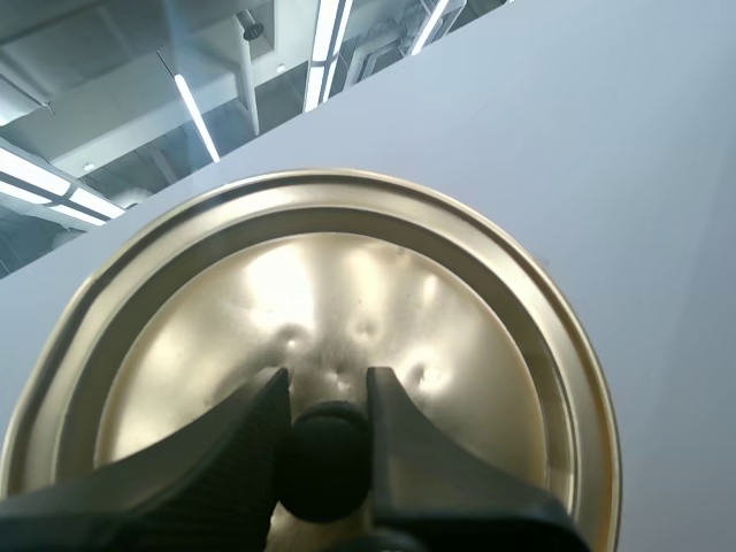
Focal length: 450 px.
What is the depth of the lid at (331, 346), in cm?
13.6
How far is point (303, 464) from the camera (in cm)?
10.9
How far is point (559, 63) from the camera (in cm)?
25.2
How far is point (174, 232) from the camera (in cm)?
14.0
